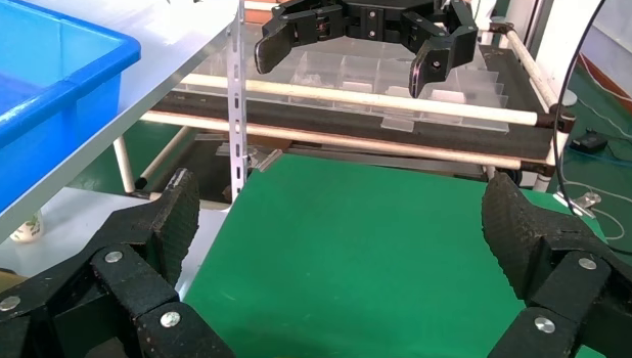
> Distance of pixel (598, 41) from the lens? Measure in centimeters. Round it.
332
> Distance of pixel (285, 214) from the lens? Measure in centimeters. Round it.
76
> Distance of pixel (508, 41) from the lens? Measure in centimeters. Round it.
142
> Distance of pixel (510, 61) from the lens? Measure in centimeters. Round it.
126
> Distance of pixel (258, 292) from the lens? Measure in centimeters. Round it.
63
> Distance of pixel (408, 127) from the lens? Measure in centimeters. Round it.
100
